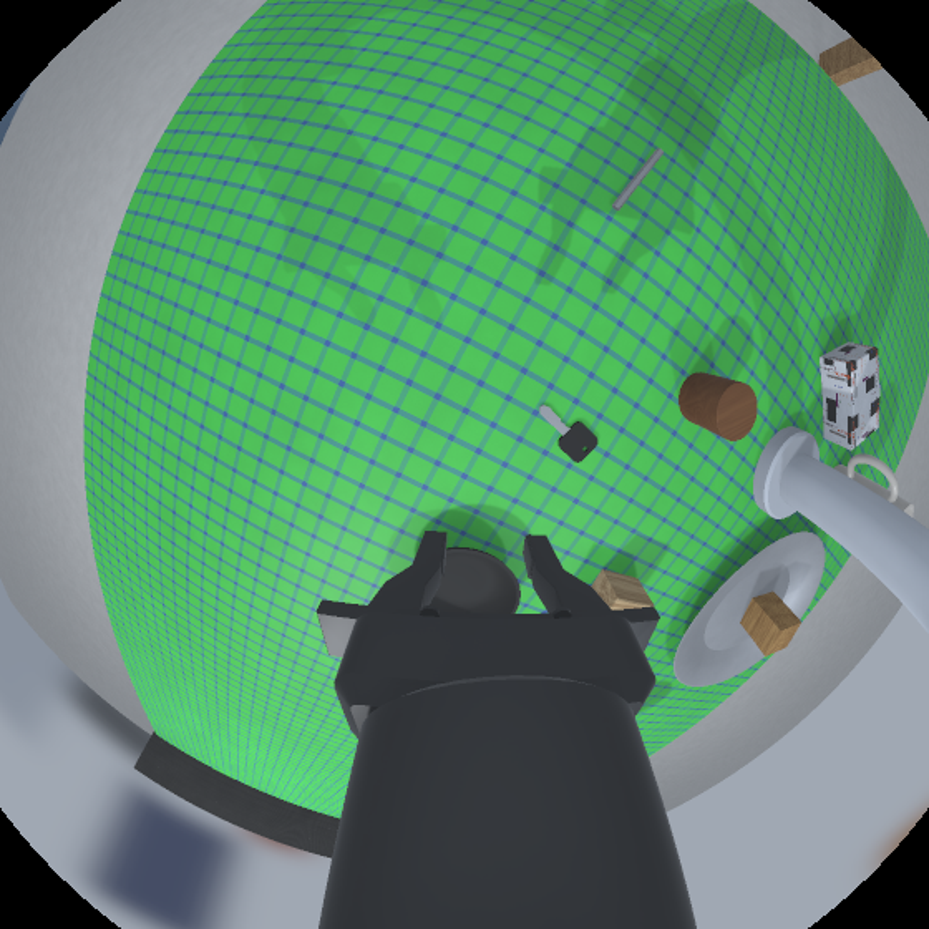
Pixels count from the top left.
Input: How much farther forward along the tool axis is the box located at (850, 393) than the fingertips, in inches?
Output: 3.2 in.
Input: The block located at (770, 622) is on the left or the right of the end effector?
Output: Right.
Input: How far is the driver bit in front of your fingers, counting only the gripper's forward direction, in inches?
Output: 4.4 in.
